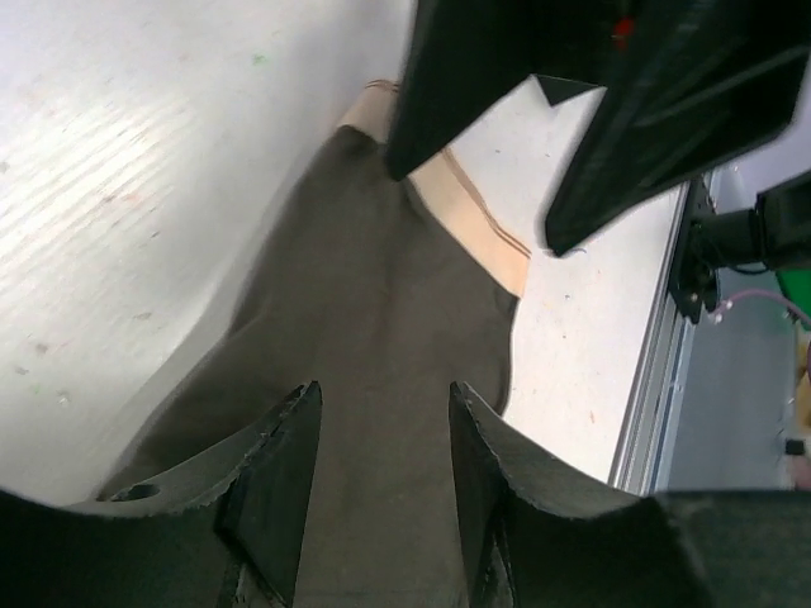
Q: Which horizontal direction, as seen in the wrist camera image, should the beige waistband @ [444, 184] be moved so it's aligned with the gripper?
A: right
B: left
A: B
Q: is the brown cloth @ [373, 303] farther than 50 mm from the gripper fingertips, measured straight-line?
A: No
B: Yes
A: B
Q: As seen in the frame, should the beige waistband @ [444, 184] be carried up or down to reach the brown cloth @ [373, 303]?
A: up
B: down
A: B
